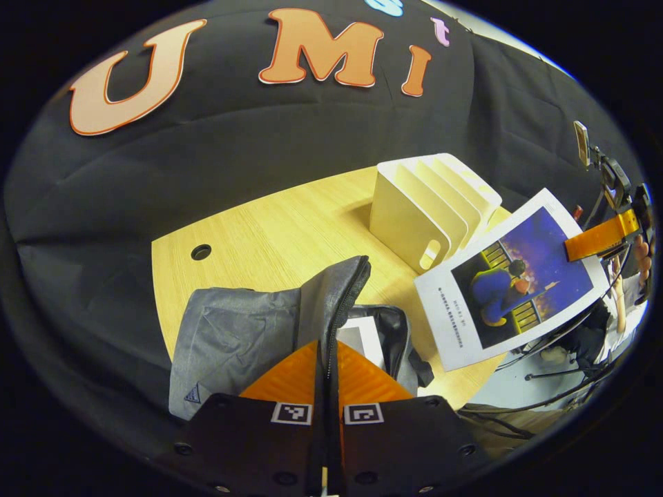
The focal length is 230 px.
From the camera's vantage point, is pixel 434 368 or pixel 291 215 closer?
pixel 434 368

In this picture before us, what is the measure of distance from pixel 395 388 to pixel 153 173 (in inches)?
25.70

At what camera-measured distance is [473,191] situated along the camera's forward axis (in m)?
0.509

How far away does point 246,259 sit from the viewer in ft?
1.675

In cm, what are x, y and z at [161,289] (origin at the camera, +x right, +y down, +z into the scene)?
(-41.8, 11.4, 41.9)

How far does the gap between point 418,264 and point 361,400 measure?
0.466 m

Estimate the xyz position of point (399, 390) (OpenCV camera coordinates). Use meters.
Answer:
(0.031, 0.071, 0.076)

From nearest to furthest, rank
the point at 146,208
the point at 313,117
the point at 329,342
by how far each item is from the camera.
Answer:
the point at 329,342 → the point at 146,208 → the point at 313,117

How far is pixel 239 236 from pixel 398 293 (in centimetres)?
44.1

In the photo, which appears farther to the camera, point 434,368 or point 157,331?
point 157,331

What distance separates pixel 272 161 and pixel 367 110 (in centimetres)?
38.8

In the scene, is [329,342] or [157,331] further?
[157,331]

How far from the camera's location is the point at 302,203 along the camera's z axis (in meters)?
0.695

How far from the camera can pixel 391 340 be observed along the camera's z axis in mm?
348

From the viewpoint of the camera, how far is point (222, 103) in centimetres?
38.5

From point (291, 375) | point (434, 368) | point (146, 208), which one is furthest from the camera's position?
point (146, 208)

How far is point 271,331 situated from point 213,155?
0.521 metres

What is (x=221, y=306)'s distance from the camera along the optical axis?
37.8 cm

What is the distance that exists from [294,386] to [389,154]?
3.211 feet

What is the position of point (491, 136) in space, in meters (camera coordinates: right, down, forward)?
(0.904, -0.717, 0.837)

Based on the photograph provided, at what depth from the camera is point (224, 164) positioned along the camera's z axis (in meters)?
0.532

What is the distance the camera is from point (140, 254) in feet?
1.686

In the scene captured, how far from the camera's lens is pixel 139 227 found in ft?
1.528
